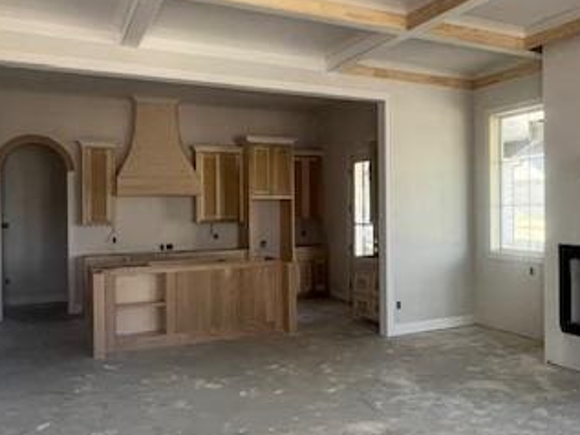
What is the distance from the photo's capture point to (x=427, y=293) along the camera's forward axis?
6.26m

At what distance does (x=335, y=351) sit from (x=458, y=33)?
3134mm

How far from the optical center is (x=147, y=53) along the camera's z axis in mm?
5250

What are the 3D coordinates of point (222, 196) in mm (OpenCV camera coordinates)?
(-955, -314, 8732)

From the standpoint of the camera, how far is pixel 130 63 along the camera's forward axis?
5.20 metres

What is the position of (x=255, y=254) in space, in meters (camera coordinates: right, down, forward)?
(-0.48, 0.57, 8.82)

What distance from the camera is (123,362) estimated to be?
5462mm

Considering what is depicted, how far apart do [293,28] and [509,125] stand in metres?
2.69

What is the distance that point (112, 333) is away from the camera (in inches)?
230

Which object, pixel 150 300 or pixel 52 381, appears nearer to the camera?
pixel 52 381

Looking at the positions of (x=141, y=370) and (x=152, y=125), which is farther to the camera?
(x=152, y=125)

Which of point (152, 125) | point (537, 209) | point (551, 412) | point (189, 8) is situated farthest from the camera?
point (152, 125)

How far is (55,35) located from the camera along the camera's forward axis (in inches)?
196

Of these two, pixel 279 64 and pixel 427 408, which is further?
pixel 279 64

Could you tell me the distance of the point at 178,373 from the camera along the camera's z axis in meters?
5.02

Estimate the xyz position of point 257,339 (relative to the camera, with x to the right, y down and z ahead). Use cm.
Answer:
(-32, 130, 623)

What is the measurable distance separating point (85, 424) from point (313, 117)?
651cm

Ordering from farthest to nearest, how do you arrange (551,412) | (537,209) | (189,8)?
(537,209) > (189,8) > (551,412)

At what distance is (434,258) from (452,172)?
3.32ft

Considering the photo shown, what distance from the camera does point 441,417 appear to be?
3.67m

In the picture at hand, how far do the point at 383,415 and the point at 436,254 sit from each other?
9.45 ft

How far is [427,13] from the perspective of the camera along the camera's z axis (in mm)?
4149

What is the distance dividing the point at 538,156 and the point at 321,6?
286 centimetres
